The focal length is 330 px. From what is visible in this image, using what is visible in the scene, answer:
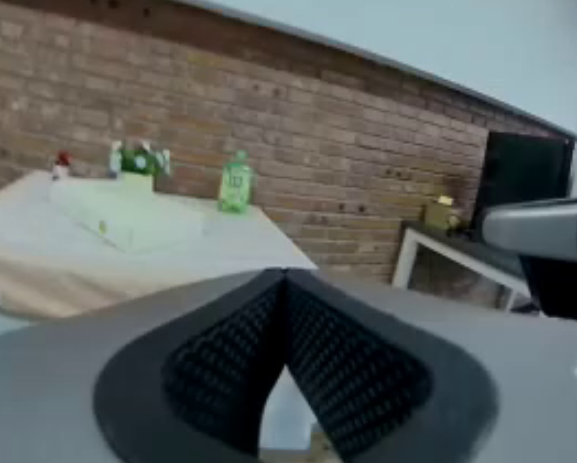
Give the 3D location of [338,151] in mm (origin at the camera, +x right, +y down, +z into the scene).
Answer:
(210, -329, 1361)

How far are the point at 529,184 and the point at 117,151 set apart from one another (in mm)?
1701

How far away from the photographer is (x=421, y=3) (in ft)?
3.778

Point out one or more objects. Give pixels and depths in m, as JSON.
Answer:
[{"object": "folder", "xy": [133, 206], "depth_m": 0.758}]

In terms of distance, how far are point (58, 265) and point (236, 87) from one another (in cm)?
84.6

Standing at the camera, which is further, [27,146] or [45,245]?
[27,146]

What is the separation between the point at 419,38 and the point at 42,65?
147.8 centimetres

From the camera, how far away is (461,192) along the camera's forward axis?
1.780 metres

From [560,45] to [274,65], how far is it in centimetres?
217.5

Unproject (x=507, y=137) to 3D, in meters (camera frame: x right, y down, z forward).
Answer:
(1.080, -0.390, 1.417)

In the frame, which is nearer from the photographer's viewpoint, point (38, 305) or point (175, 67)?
point (38, 305)

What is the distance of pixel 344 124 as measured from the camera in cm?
133.4

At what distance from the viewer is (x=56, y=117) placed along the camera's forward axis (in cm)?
91.6

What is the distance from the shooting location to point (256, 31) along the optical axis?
105.8 cm

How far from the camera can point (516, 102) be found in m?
1.609

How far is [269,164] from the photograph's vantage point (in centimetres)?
126.2

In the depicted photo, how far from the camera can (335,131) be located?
1.328m

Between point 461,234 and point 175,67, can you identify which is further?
point 461,234
